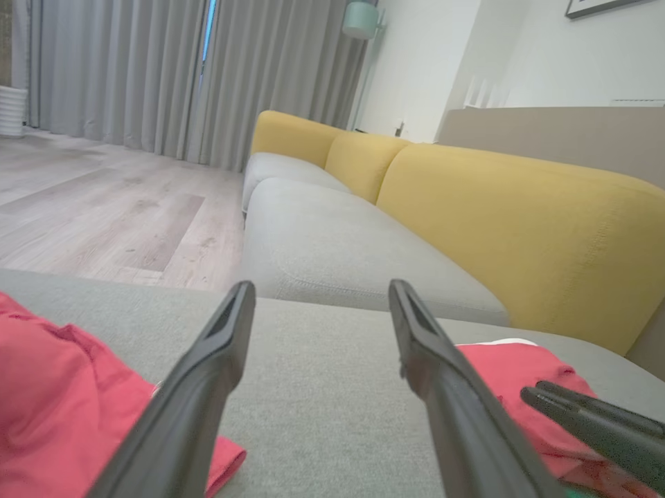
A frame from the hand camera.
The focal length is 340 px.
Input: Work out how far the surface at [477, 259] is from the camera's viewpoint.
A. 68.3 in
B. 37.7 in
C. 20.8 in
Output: B. 37.7 in
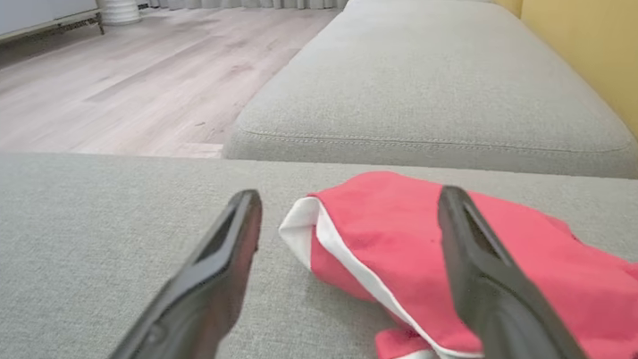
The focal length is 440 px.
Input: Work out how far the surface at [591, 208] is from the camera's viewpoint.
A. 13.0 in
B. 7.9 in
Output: A. 13.0 in
